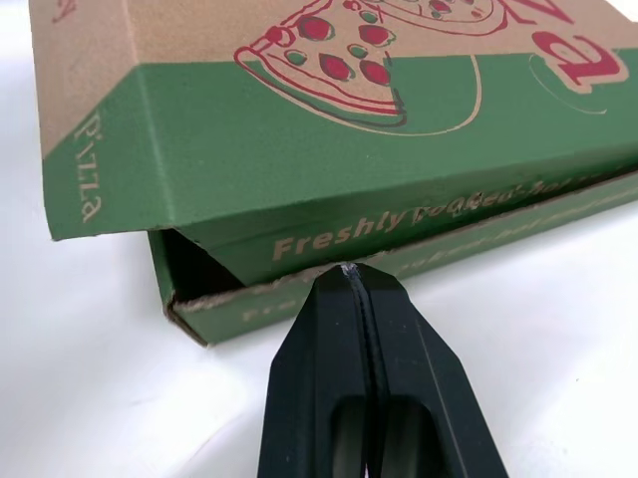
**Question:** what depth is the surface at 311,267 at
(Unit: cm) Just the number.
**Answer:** 11.9

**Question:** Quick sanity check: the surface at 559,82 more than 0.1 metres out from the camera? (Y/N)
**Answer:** Y

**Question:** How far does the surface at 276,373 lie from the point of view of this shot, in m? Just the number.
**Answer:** 0.067

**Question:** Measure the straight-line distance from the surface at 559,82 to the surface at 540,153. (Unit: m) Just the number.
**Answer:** 0.047

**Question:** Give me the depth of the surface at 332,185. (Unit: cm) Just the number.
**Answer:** 9.1

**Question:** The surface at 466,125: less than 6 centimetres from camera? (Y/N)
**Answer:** N

